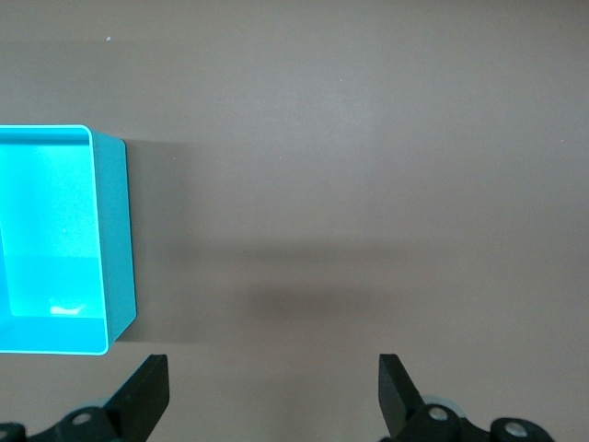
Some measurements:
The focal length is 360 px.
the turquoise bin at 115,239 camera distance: 0.528 metres
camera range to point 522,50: 0.508 metres
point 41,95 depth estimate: 0.550 metres
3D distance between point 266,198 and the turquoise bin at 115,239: 0.233 metres
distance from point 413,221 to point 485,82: 0.227 metres
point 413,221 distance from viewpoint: 0.556 metres
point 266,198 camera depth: 0.561 metres
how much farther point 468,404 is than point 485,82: 0.087 metres
